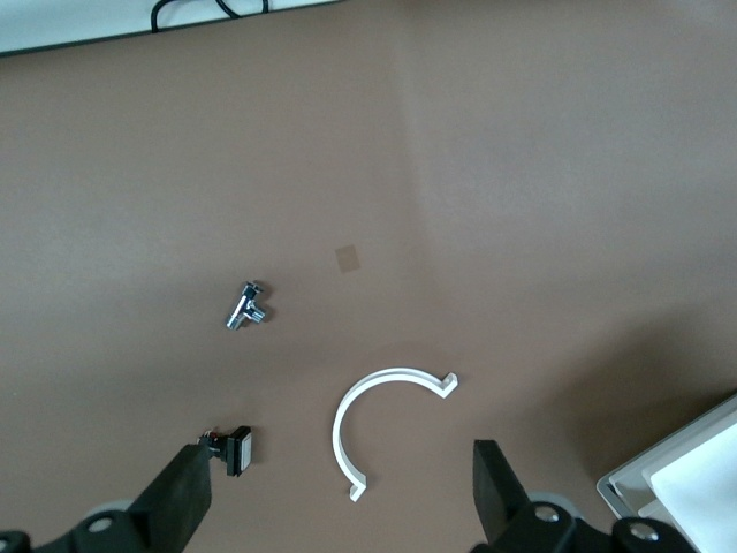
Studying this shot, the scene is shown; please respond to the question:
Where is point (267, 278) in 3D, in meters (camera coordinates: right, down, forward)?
(-0.124, -0.004, 0.529)

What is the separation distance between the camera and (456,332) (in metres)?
0.541

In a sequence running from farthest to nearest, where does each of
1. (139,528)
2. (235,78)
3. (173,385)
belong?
1. (173,385)
2. (235,78)
3. (139,528)

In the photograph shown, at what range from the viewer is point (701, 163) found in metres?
0.520

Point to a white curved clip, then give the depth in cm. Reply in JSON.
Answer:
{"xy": [336, 434], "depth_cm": 53.8}

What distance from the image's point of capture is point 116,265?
524mm

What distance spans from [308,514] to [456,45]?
0.596 metres

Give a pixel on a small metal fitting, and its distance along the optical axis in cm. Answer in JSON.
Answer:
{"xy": [247, 305], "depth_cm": 51.7}

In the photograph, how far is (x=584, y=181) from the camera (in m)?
0.521

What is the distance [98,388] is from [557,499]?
595 mm

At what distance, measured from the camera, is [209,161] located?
511 mm

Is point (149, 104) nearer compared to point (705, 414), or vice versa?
point (149, 104)

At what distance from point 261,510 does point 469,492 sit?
0.266 meters

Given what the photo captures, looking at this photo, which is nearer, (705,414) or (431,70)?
(431,70)

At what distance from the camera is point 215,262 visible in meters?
0.526

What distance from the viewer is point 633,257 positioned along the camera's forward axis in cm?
53.3

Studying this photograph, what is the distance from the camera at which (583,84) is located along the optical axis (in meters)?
0.508

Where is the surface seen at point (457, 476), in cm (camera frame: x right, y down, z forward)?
(10.9, 24.8, 56.5)

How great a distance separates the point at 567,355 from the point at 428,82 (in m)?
0.365
